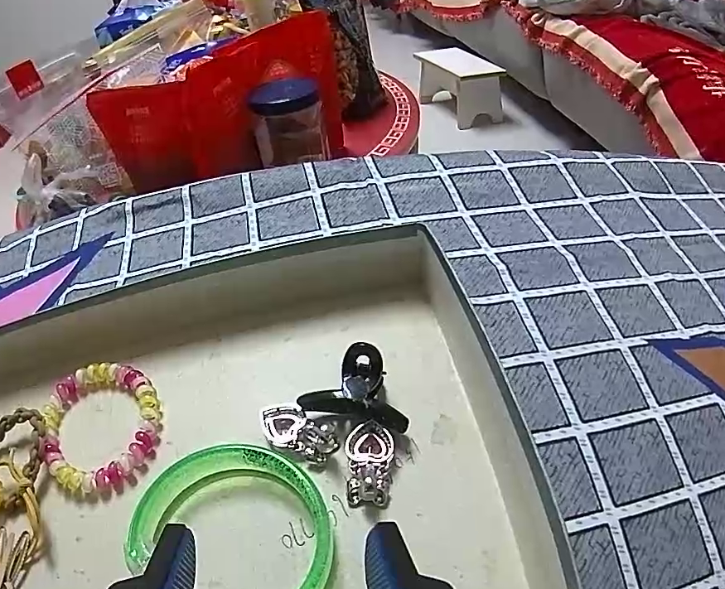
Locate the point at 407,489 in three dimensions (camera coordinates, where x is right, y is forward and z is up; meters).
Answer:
(0.018, 0.179, -0.071)

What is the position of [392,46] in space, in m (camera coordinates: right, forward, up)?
(0.185, 2.278, 1.214)

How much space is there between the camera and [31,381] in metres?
0.23

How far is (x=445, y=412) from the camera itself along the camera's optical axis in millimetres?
203

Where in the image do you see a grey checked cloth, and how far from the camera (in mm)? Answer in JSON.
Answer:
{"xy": [662, 258], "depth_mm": 271}

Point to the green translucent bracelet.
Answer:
[238, 542]

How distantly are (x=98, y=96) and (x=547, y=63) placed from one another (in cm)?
116.8

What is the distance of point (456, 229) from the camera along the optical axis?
29.8cm

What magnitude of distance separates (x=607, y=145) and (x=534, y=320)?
1.16m

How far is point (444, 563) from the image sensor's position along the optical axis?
0.16 meters

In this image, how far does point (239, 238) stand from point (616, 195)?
25.2cm

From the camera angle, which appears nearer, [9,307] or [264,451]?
[264,451]

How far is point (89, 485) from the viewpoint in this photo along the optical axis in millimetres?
178

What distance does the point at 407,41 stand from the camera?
7.642ft

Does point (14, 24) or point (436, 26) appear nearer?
point (436, 26)

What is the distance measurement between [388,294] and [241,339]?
7.4 centimetres

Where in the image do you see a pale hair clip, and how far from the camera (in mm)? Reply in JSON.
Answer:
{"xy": [1, 587], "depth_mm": 144}

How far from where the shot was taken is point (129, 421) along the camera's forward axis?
20.6cm

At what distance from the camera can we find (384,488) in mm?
178

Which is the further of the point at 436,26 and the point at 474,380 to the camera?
the point at 436,26

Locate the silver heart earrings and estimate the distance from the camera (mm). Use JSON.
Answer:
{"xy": [333, 442], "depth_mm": 187}
